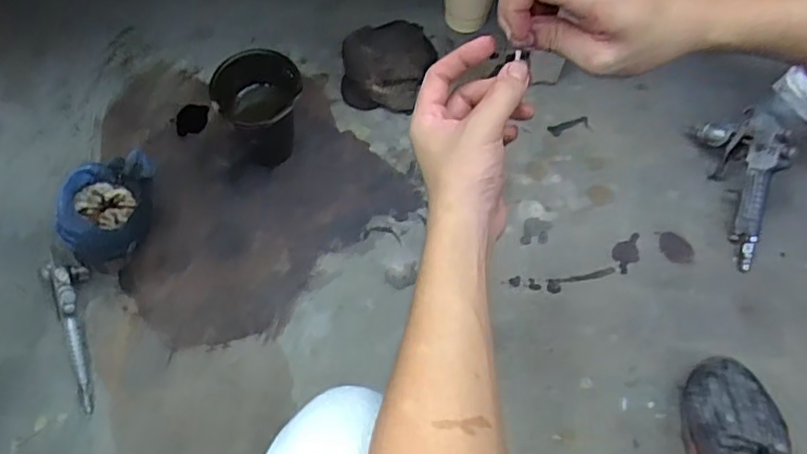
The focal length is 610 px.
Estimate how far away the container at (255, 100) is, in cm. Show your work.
Edge pixels: (261, 48), (261, 166)
True size ~ 15.8 cm
Size in the image = 166 - 48 = 118 px
Distance from the camera = focal length * true size / size in the image = 610 * 15.8 / 118 = 81.7 cm
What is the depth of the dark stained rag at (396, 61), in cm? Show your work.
Edge pixels: (341, 57), (438, 57)
True size ~ 14.2 cm
Size in the image = 438 - 341 = 97 px
Distance from the camera = focal length * true size / size in the image = 610 * 14.2 / 97 = 89.3 cm
